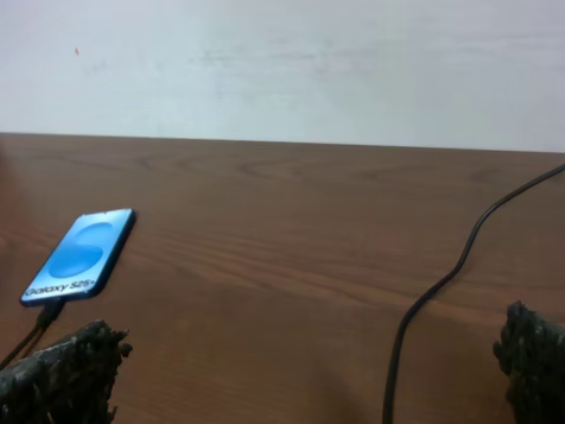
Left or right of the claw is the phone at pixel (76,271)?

left

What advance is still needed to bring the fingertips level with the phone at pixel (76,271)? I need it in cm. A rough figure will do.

26

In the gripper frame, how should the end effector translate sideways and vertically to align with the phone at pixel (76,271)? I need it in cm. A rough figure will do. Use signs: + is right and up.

-23, -15

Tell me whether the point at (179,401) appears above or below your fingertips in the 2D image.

below

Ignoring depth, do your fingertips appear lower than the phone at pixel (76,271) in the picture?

yes

